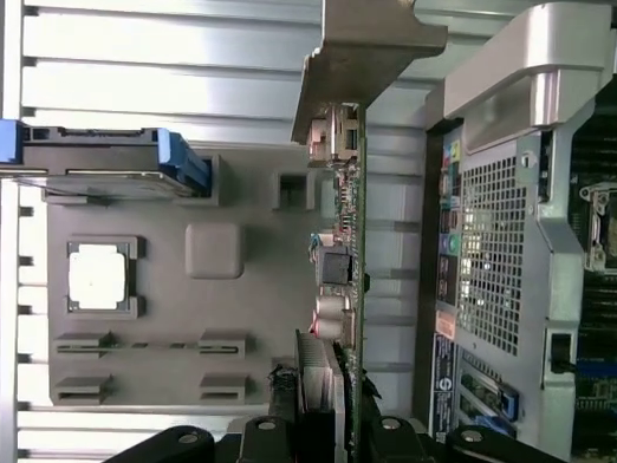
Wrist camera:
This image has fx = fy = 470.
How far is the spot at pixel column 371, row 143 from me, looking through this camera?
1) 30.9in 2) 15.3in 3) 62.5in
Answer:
2) 15.3in
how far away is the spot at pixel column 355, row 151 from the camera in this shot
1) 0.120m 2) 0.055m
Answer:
1) 0.120m
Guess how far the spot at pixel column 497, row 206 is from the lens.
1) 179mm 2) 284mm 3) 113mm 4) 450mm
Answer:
2) 284mm
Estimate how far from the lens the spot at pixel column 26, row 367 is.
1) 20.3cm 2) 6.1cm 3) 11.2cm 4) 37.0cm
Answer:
4) 37.0cm
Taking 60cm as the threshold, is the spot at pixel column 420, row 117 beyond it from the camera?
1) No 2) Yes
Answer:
1) No
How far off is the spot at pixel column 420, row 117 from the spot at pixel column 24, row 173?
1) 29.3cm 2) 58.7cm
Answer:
1) 29.3cm
